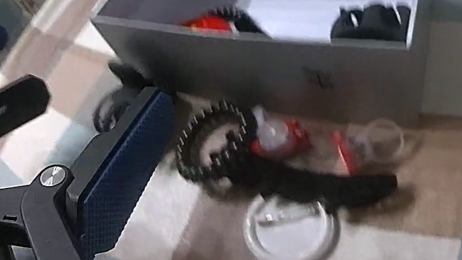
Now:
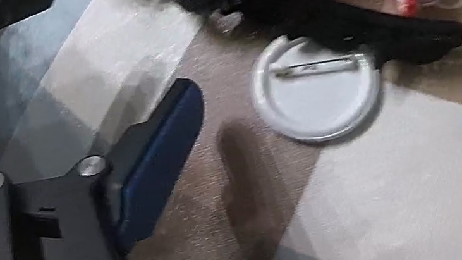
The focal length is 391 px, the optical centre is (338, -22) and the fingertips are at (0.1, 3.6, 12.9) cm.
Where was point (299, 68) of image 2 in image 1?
[276, 217]
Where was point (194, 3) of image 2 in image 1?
[194, 176]
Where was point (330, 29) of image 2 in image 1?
[295, 187]
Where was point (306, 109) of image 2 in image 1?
[284, 246]
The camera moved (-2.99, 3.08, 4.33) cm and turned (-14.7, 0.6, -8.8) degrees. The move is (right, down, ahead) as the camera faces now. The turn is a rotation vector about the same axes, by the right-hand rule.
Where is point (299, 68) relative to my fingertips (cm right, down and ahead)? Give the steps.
Same point in image 1: (276, 217)
Lens distortion: too large to triangulate
Estimated depth ≈ 13.1 cm
Right of the camera = (x − centre x) × depth / focal length = (299 − 338) × 13.1 / 391 = -1.3 cm
Down from the camera = (y − centre y) × depth / focal length = (68 − (-22)) × 13.1 / 391 = 3.0 cm
From the fingertips = (right, down, depth) − fingertips = (-1.3, 3.0, 13.1) − (0.1, 3.6, 12.9) = (-1.4, -0.6, 0.2) cm
Between the fingers? yes
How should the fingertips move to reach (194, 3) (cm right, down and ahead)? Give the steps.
Same point in image 1: (194, 176)
Lens distortion: too large to triangulate
Estimated depth ≈ 13.3 cm
Right of the camera ≈ -5.2 cm
Down from the camera ≈ 0.9 cm
From the fingertips = (right, down, depth) − fingertips = (-5.2, 0.9, 13.3) − (0.1, 3.6, 12.9) = (-5.3, -2.7, 0.4) cm
Between the fingers? no
